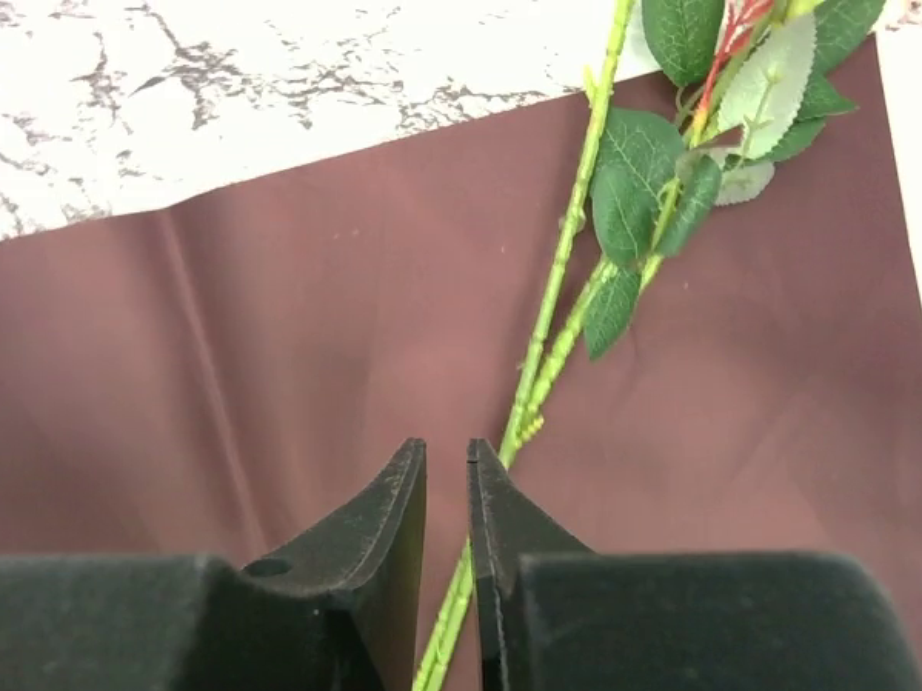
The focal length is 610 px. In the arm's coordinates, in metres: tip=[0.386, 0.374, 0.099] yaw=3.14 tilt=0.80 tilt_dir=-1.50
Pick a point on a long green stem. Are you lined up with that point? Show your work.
Long green stem: pixel (447, 627)
Spot straight below the gripper: (469, 410)
Gap right in the picture: about -0.010 m
Gap up in the picture: about -0.086 m
Picture right, in the arm's axes = (cos(yaw), sin(yaw)) = (cos(3.14), sin(3.14)) = (-1.000, 0.002)
Picture up, in the arm's axes = (-sin(yaw), cos(yaw)) = (-0.002, -1.000)
Move = gap right * picture right + gap up * picture up = -0.010 * (-1.000, 0.002) + (-0.086) * (-0.002, -1.000) = (0.010, 0.086) m
Target = tip + move = (0.386, 0.374) + (0.010, 0.086) = (0.396, 0.460) m
Distance to move = sqrt(0.010^2 + 0.086^2) = 0.087 m
Lined up (within 0.02 m)? 0.087 >= 0.02, so no
